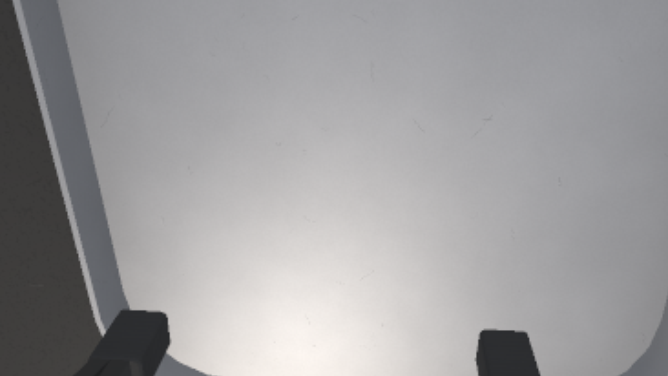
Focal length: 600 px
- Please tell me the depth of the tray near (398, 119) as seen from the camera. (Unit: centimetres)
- I'd say 17.8 cm.
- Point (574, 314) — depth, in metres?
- Estimated at 0.197 m.
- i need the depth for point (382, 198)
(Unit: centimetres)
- It's about 19.0 cm away.
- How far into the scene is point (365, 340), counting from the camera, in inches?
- Looks like 8.5 in.
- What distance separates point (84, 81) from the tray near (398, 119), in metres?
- About 0.097 m.
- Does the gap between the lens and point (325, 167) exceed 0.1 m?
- Yes
